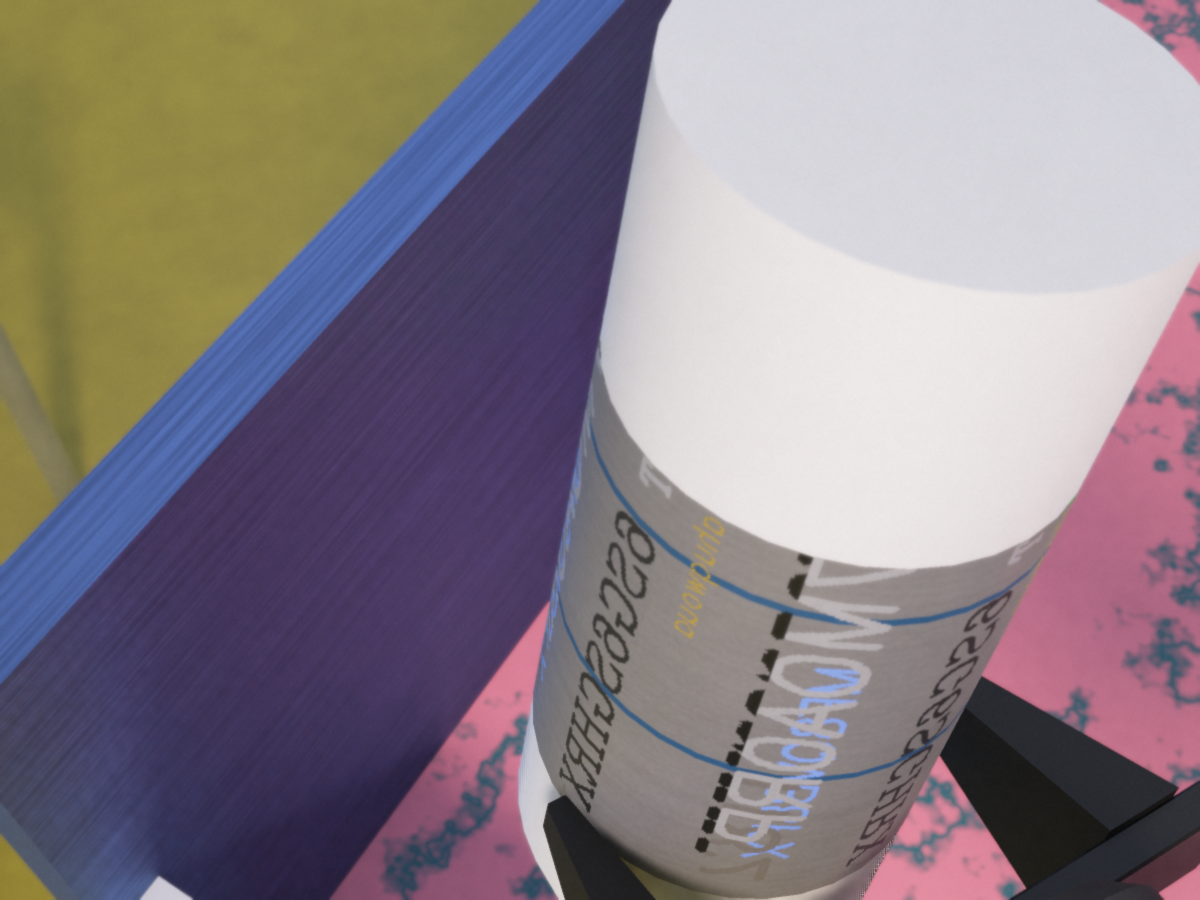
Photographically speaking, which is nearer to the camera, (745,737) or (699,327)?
(699,327)

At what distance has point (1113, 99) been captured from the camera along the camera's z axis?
0.569ft

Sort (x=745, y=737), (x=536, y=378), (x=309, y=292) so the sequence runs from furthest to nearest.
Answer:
(x=536, y=378) > (x=309, y=292) > (x=745, y=737)

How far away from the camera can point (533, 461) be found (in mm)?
573

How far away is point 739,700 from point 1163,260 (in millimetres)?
74

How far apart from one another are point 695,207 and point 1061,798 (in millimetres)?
123

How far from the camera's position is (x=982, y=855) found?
605 millimetres

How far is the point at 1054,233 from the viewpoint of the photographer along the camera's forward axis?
157mm

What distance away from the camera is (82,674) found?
0.38 metres

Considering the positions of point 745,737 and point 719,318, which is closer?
point 719,318

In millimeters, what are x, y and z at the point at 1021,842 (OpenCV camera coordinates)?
(64, 60, 253)

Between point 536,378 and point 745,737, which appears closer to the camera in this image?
point 745,737

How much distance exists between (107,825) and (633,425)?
0.29m

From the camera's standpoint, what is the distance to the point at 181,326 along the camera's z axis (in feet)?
5.64

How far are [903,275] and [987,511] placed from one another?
3.6 centimetres

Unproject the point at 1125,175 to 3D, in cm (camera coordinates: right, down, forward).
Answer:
(5.2, -2.7, 16.5)

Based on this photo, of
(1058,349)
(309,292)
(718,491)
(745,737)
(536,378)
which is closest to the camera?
(1058,349)

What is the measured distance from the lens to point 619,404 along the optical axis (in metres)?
0.19

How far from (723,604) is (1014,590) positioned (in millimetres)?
35

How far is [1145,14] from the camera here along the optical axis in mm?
848

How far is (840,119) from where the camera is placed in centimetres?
16.4

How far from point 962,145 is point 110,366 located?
1.62 m

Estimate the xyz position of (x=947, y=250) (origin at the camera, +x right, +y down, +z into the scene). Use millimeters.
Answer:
(32, -18, 153)
